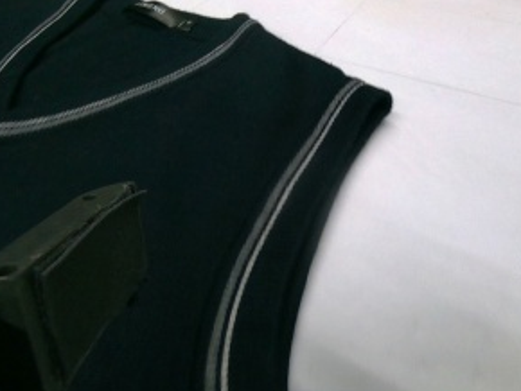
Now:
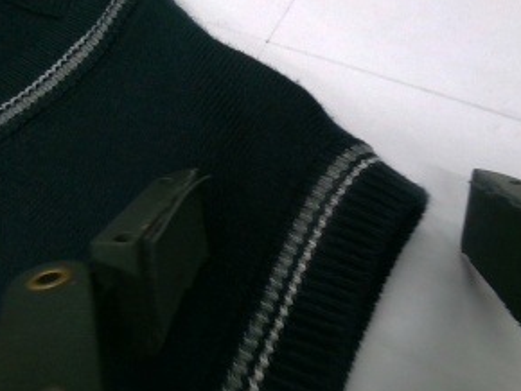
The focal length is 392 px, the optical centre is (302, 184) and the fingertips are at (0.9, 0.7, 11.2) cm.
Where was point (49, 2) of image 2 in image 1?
[201, 33]
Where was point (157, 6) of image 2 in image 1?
[260, 32]
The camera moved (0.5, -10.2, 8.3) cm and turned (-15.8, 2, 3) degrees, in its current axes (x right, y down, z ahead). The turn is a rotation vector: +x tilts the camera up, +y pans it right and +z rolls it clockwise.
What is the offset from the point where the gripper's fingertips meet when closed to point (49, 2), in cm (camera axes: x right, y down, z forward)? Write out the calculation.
In image 1: (201, 33)
Lens distortion: small
Corrected for the turn = (201, 33) rotated by (15.8, -2, -3) degrees = (156, -105)
Parallax in x = 156 - 49 = 107 px
Pixels from centre = 156 - 302 = -146 px
Depth = (focal length * move right - pixels from centre * move ahead) / parallax = (392 * 0.5 - (-146) * 8.3) / 107 = (196 - (-1211.8)) / 107 = 1407.8 / 107 = 13.2 cm
Right of the camera = (x - centre x) * depth / focal length = (49 - 302) * 13.2 / 392 = -8.5 cm
Down from the camera = (y - centre y) * depth / focal length = (2 - 184) * 13.2 / 392 = -6.1 cm
Offset = (right, down, depth) - fingertips = (-8.5, -6.1, 13.2) - (0.9, 0.7, 11.2) = (-9.4, -6.8, 2.0) cm
Is that point where the fingertips would close? no
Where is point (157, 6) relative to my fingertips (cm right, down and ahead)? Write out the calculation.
In image 1: (260, 32)
Lens distortion: small
Corrected for the turn = (260, 32) rotated by (15.8, -2, -3) degrees = (225, -109)
Parallax in y = -109 - 6 = -115 px
Pixels from centre = -109 - 184 = -293 px
Depth = (focal length * move down - pixels from centre * move ahead) / parallax = (392 * (-10.2) - (-293) * 8.3) / (-115) = (-3998.4 - (-2431.9)) / (-115) = -1566.5 / (-115) = 13.6 cm
Right of the camera = (x - centre x) * depth / focal length = (157 - 302) * 13.6 / 392 = -5.0 cm
Down from the camera = (y - centre y) * depth / focal length = (6 - 184) * 13.6 / 392 = -6.2 cm
Offset = (right, down, depth) - fingertips = (-5.0, -6.2, 13.6) - (0.9, 0.7, 11.2) = (-5.9, -6.9, 2.4) cm
Is that point where the fingertips would close? no
